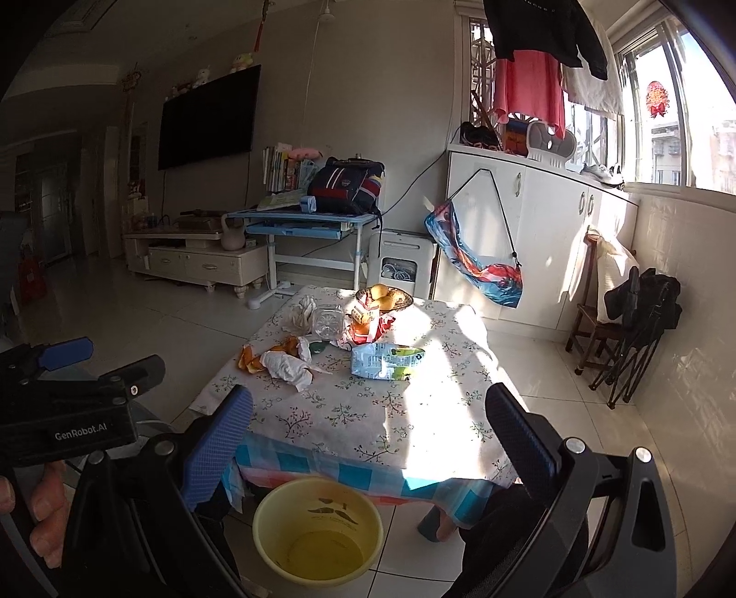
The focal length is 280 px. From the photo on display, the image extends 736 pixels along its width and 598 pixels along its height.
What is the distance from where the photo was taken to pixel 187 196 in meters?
1.988

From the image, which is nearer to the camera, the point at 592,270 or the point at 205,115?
the point at 592,270

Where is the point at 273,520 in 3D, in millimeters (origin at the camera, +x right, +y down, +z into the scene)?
(-179, 398, 399)

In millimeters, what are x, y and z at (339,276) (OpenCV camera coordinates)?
(-185, -210, 1810)

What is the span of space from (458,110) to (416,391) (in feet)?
5.531

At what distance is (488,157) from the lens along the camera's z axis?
118.1 cm

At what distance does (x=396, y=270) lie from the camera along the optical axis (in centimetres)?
157.3

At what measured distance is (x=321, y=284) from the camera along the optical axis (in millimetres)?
1886

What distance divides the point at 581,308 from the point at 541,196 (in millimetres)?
646

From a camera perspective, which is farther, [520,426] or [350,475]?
[350,475]

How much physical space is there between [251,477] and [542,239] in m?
1.582

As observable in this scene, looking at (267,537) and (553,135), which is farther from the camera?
(553,135)

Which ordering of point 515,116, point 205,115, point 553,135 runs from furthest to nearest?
point 205,115 > point 515,116 > point 553,135

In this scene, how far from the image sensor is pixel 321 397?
41.8cm

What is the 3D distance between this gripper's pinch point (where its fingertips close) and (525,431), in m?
0.073

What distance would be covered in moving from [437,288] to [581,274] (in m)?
0.877

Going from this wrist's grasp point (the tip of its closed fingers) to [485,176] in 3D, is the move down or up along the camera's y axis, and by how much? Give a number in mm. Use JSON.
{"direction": "up", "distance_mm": 701}

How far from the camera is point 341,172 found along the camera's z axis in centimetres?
127.1

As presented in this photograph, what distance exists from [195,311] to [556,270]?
7.042 feet

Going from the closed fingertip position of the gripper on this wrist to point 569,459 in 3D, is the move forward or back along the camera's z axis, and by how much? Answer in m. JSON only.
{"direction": "back", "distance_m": 0.067}

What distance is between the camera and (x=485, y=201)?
1.275m

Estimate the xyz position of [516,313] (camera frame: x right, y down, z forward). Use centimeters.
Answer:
(84.4, 2.3, 145.6)

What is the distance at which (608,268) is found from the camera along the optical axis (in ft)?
3.444

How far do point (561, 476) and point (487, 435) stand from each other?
330 millimetres

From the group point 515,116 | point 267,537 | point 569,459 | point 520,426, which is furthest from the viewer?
point 515,116

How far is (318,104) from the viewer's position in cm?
146.3

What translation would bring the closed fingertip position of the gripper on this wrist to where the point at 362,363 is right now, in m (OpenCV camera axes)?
(-0.011, 0.052, 0.329)
